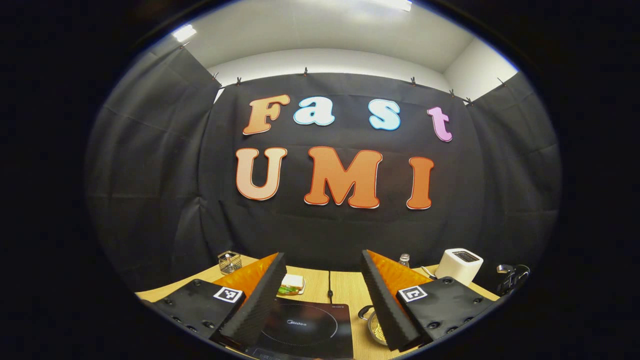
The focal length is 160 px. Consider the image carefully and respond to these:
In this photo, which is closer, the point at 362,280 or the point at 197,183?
the point at 362,280

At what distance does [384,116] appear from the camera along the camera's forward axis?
0.726 meters

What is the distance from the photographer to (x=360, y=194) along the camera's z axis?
2.355ft

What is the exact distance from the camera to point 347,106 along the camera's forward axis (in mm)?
760

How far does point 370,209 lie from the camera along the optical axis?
0.705 m

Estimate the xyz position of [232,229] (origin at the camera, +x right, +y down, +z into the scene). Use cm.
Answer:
(-50.3, 31.4, 79.7)

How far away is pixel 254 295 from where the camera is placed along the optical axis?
0.065 m

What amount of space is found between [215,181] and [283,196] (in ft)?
1.467

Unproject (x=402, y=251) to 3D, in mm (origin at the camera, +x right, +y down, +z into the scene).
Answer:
(422, 403, 659)

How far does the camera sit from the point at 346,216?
2.365 ft

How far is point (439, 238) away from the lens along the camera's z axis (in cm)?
63.8

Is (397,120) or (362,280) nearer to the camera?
(362,280)

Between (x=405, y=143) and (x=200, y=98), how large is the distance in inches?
51.99

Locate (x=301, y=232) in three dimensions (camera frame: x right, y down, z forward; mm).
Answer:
(-87, 285, 748)

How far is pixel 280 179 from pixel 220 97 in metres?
0.890

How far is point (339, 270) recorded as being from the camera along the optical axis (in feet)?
2.308

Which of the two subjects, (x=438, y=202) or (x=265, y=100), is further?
(x=265, y=100)

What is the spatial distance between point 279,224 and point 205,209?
1.559ft

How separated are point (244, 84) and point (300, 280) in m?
1.411

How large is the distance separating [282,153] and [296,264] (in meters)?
0.667

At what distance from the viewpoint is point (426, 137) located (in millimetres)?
689
